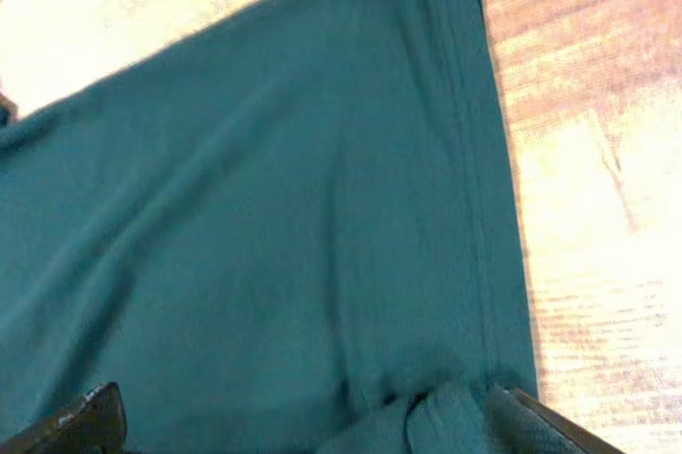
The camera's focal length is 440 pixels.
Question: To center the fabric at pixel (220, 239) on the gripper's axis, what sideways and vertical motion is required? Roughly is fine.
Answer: left by 0.06 m and down by 0.03 m

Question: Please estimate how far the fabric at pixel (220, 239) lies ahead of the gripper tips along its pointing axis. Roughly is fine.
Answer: ~0.16 m

